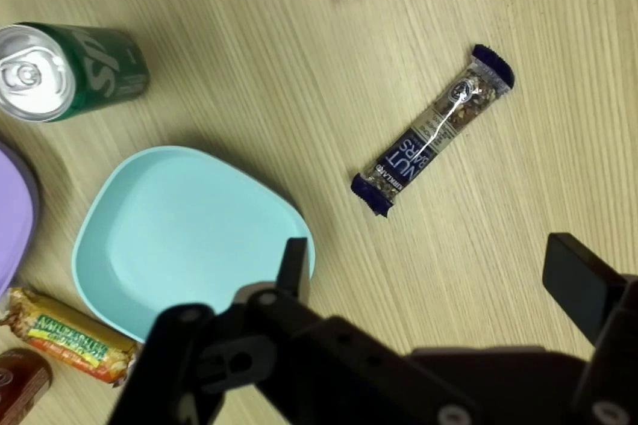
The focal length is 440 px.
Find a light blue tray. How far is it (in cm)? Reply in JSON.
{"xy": [178, 226], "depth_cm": 39.3}
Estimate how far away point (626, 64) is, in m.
0.364
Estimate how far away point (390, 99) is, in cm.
36.7
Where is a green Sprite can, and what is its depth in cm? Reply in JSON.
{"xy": [100, 73], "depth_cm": 27.7}
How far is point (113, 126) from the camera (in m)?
0.366
